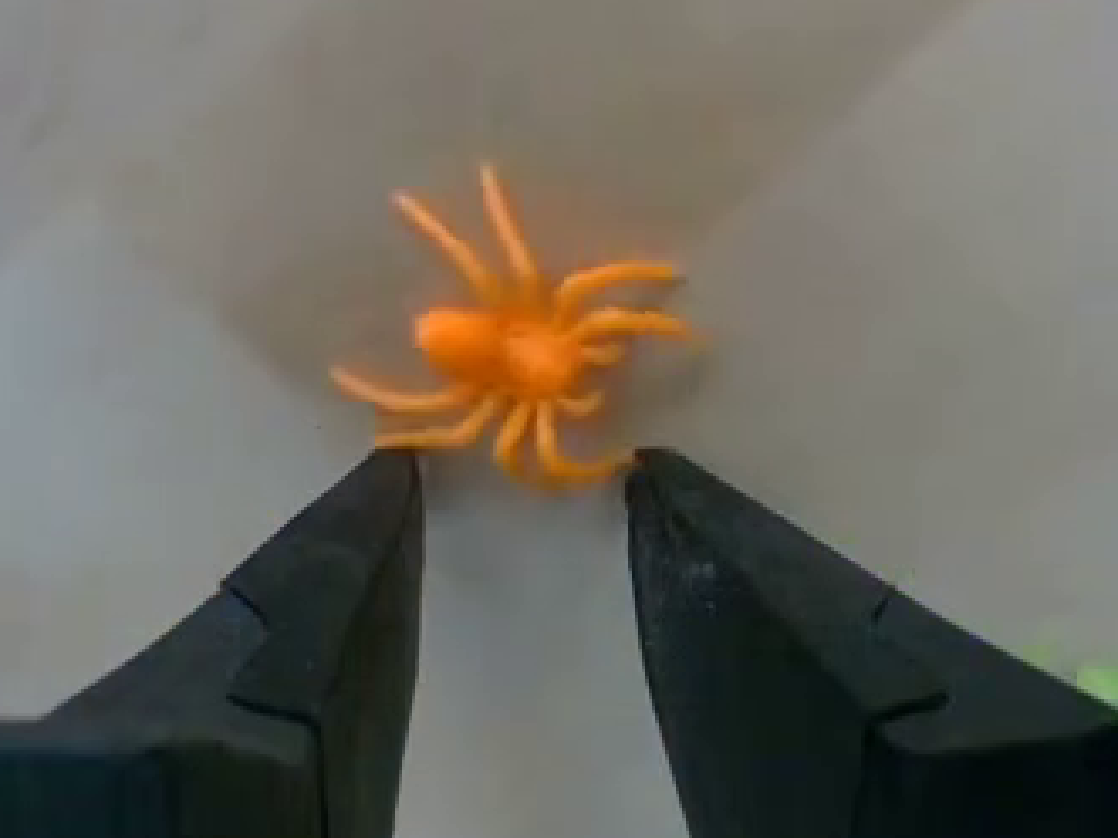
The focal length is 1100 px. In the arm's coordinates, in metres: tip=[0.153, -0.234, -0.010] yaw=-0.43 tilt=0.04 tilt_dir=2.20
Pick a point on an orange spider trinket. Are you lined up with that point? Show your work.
Orange spider trinket: at (511, 342)
Where the gripper would land: (535, 494)
Gap right in the picture ≈ -0.003 m
Gap up in the picture ≈ 0.018 m
Picture right, in the arm's axes = (cos(yaw), sin(yaw)) = (cos(-0.43), sin(-0.43)) = (0.909, -0.417)
Picture up, in the arm's axes = (-sin(yaw), cos(yaw)) = (0.417, 0.909)
Move = gap right · picture right + gap up · picture up = -0.003 · (0.909, -0.417) + 0.018 · (0.417, 0.909) = (0.005, 0.018) m
Target = tip + move = (0.153, -0.234) + (0.005, 0.018) = (0.158, -0.216) m
Length of the move = √(0.005² + 0.018²) = 0.019 m
Lined up (within 0.02 m)? 0.019 < 0.02, so yes
